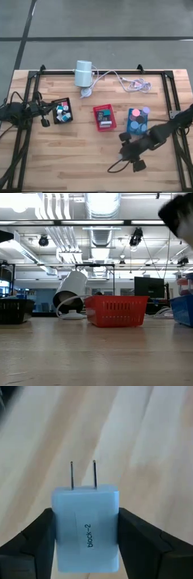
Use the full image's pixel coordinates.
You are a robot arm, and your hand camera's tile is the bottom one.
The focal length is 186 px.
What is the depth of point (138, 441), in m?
0.24
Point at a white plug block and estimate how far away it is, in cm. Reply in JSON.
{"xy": [86, 528], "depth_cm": 9.7}
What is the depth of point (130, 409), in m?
0.25
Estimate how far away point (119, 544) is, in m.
0.09
